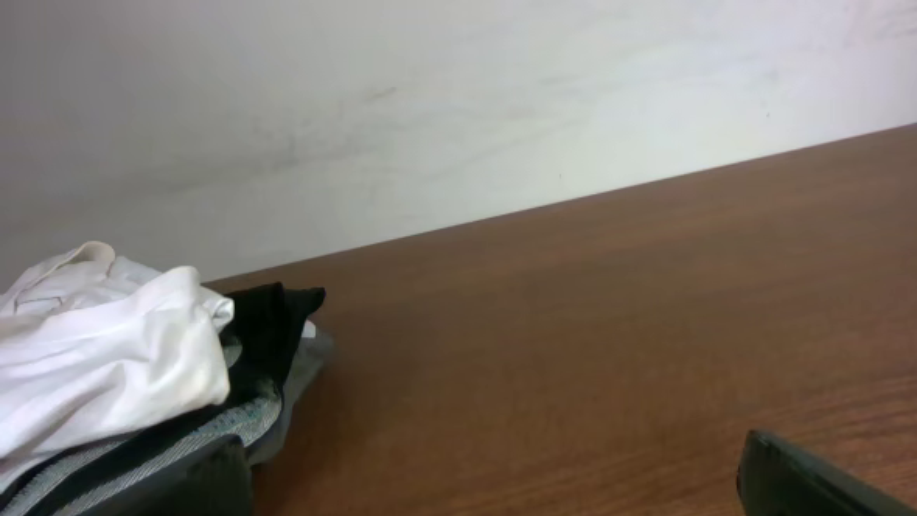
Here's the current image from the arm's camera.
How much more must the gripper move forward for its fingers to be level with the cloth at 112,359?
about 13.2 cm
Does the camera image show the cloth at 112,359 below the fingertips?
no
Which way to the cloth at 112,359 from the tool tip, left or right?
left
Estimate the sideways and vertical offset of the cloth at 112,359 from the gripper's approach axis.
19.0 cm to the left; 7.1 cm down
